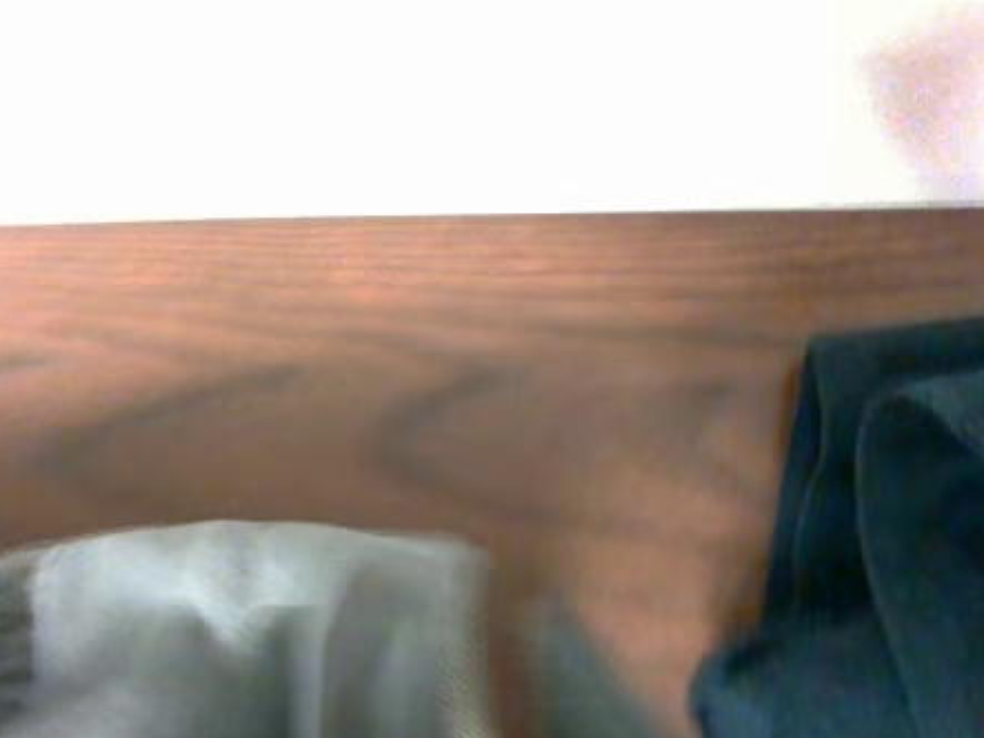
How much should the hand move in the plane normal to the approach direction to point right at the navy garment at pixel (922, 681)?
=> 4.3 inches right, then 1.8 inches down
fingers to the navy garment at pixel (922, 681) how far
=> 4.9 inches
